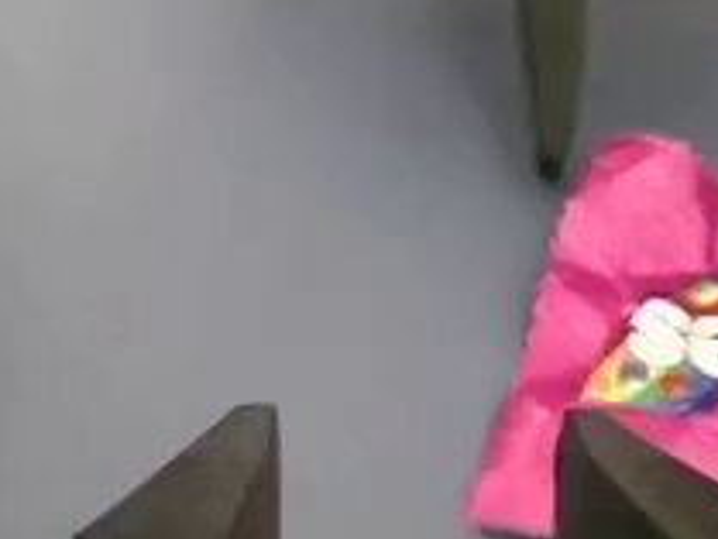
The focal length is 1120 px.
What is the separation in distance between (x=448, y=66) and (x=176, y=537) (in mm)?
144

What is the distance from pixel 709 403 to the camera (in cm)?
15.3

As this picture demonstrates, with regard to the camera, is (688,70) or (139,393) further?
(688,70)

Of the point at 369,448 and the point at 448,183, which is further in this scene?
the point at 448,183

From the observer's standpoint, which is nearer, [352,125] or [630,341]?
[630,341]

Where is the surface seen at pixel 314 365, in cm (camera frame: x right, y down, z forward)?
(-0.7, 1.4, 16.4)

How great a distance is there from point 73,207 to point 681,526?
0.12 meters

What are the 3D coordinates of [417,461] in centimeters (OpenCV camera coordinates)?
(0.8, 2.6, 15.5)

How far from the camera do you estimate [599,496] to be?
0.09 m

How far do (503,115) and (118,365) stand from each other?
0.266ft

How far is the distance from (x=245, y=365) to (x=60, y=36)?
82mm

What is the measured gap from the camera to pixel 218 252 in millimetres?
177

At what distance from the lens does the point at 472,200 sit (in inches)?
7.29

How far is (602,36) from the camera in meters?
0.21

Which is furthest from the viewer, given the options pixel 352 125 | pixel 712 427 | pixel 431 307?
pixel 352 125

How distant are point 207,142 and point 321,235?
2.8 centimetres

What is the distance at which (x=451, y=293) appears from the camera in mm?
173

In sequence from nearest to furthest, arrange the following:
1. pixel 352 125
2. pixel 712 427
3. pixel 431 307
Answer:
pixel 712 427, pixel 431 307, pixel 352 125

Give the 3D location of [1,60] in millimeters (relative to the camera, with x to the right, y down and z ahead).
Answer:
(-66, -38, 203)

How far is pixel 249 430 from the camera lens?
98 mm

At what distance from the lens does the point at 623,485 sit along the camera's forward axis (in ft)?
0.29

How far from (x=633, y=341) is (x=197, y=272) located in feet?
0.22

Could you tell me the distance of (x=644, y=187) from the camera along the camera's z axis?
0.18 m
